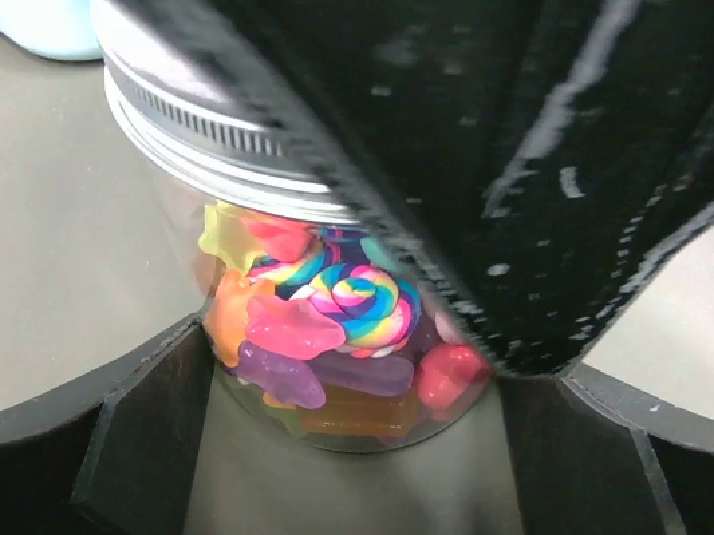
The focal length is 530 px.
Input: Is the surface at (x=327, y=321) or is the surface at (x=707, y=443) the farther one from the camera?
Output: surface at (x=327, y=321)
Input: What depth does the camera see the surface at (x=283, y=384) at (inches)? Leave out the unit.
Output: 4
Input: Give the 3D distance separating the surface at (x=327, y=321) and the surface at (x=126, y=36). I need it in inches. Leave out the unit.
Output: 2
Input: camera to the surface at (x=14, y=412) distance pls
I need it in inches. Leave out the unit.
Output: 3
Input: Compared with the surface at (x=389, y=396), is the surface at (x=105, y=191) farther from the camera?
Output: Yes.
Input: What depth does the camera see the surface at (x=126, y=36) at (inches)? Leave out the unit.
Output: 3
